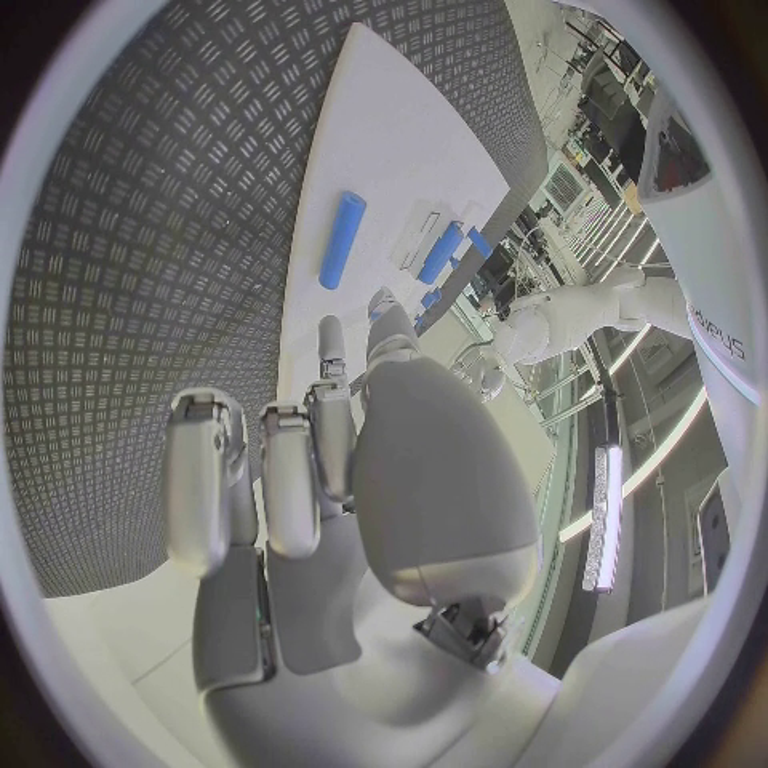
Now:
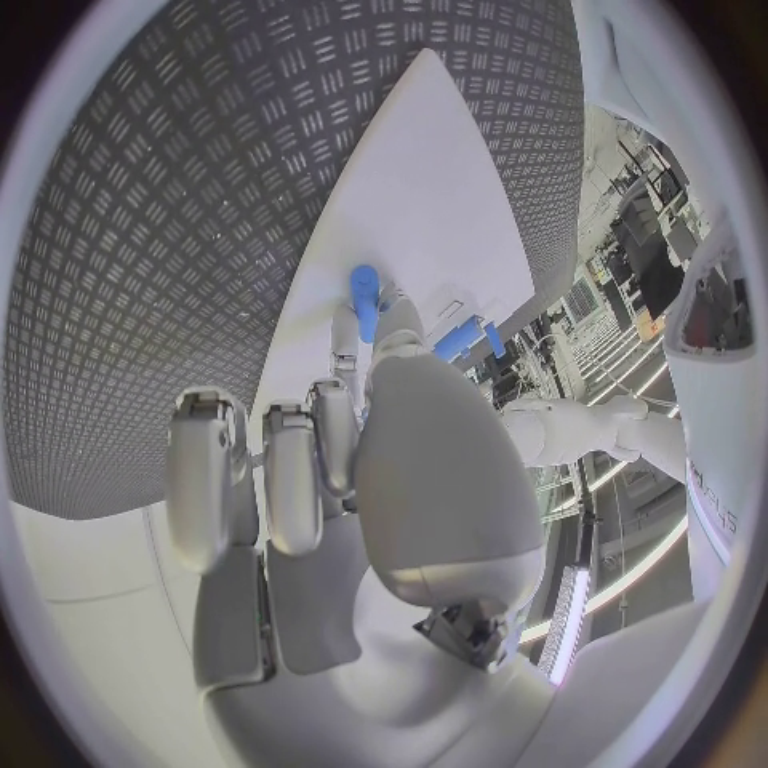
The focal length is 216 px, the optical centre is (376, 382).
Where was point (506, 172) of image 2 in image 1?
[446, 86]
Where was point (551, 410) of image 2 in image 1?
[550, 300]
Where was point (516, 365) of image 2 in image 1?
[511, 270]
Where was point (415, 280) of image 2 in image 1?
[392, 206]
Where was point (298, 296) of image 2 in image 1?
[298, 252]
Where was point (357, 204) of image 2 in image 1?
[330, 158]
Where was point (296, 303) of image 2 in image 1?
[298, 259]
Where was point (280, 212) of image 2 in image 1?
[271, 186]
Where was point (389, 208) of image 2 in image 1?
[356, 152]
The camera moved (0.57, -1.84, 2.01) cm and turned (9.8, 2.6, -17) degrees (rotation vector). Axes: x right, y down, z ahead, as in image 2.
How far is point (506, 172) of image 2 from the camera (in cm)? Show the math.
Same point in image 1: (446, 86)
Lens distortion: too large to triangulate
Depth by eye: about 8.6 cm
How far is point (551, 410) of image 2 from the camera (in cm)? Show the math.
Same point in image 1: (550, 300)
Lens distortion: too large to triangulate
Depth by eye: about 35.4 cm
